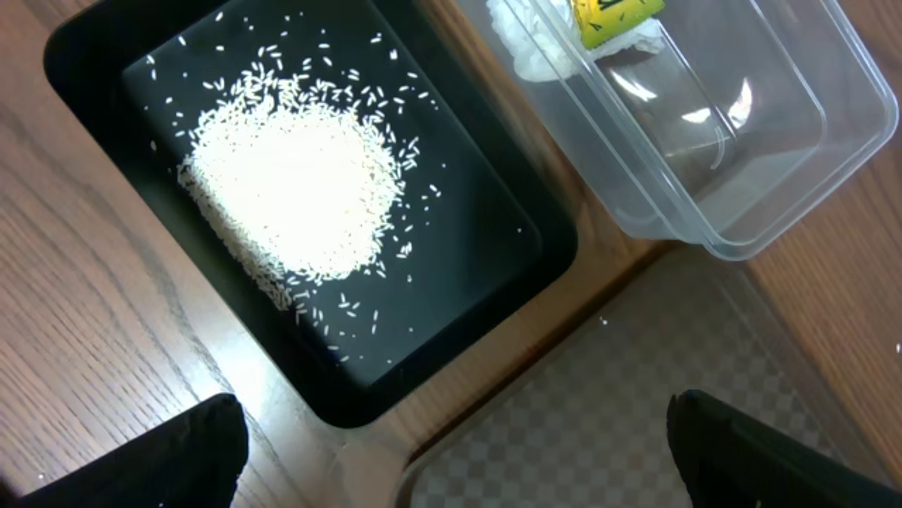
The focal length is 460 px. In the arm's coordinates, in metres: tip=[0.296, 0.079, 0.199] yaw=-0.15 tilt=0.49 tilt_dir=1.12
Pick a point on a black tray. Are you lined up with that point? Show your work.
Black tray: at (496, 242)
Going straight down, the gripper lands at: (405, 309)
Offset right in the picture ≈ 0.060 m
Offset up in the picture ≈ 0.044 m
Picture right, in the arm's axes = (cos(yaw), sin(yaw)) = (cos(-0.15), sin(-0.15)) = (0.989, -0.149)
Picture up, in the arm's axes = (-sin(yaw), cos(yaw)) = (0.149, 0.989)
Move = offset right * picture right + offset up * picture up = 0.060 * (0.989, -0.149) + 0.044 * (0.149, 0.989) = (0.066, 0.035) m
New position = tip + move = (0.296, 0.079) + (0.066, 0.035) = (0.362, 0.114) m
Distance to move = sqrt(0.066^2 + 0.035^2) = 0.075 m
Lined up (within 0.02 m)? 0.075 >= 0.02, so no
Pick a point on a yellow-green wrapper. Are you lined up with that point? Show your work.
Yellow-green wrapper: at (606, 26)
Going straight down, the gripper lands at: (405, 309)
Offset right in the picture ≈ 0.116 m
Offset up in the picture ≈ 0.173 m
Picture right, in the arm's axes = (cos(yaw), sin(yaw)) = (cos(-0.15), sin(-0.15)) = (0.989, -0.149)
Picture up, in the arm's axes = (-sin(yaw), cos(yaw)) = (0.149, 0.989)
Move = offset right * picture right + offset up * picture up = 0.116 * (0.989, -0.149) + 0.173 * (0.149, 0.989) = (0.141, 0.154) m
New position = tip + move = (0.296, 0.079) + (0.141, 0.154) = (0.437, 0.233) m
Distance to move = sqrt(0.141^2 + 0.154^2) = 0.209 m
Lined up (within 0.02 m)? 0.209 >= 0.02, so no
